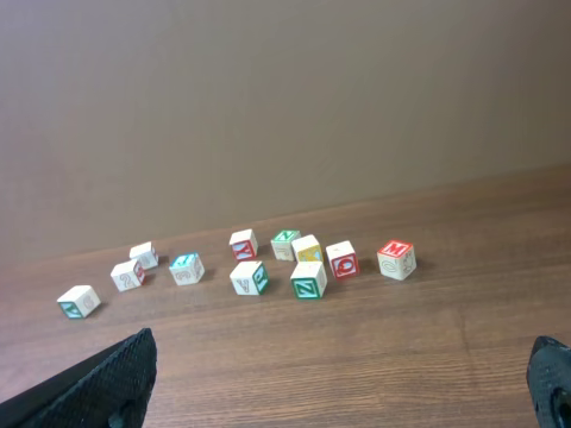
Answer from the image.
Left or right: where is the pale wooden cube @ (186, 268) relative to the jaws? Left.
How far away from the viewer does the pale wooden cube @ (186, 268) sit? ~0.492 meters.
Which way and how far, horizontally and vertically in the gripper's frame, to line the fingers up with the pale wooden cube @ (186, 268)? Left by 0.202 meters, then down by 0.198 meters.
